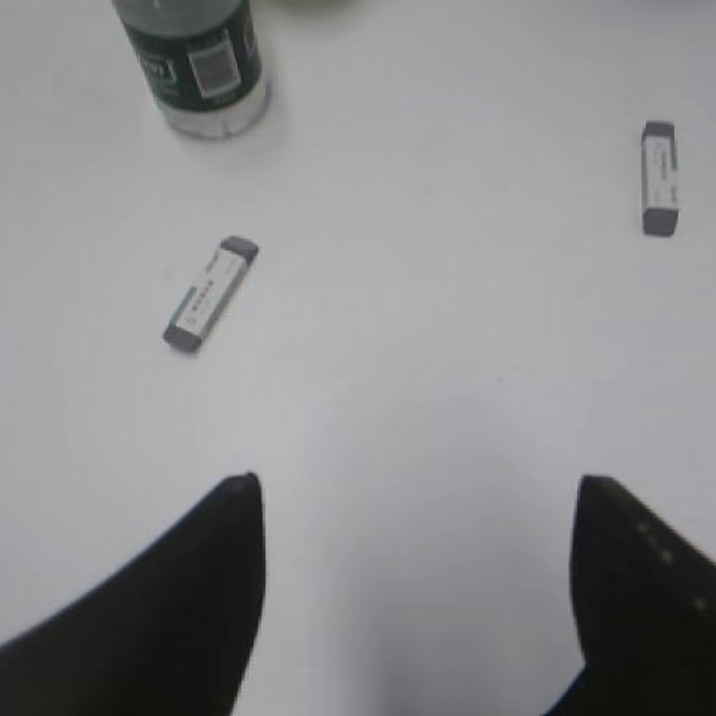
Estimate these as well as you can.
Q1. I'm about to grab the eraser at (196, 316). How wide is it?
A1. 18 millimetres

Q2. Next: overall length of the eraser at (196, 316).
Options: 31 millimetres | 62 millimetres
A2. 62 millimetres

Q3. Estimate how far from the lens the bottle at (196, 45) is.
Options: 727 millimetres | 1592 millimetres | 332 millimetres
A3. 332 millimetres

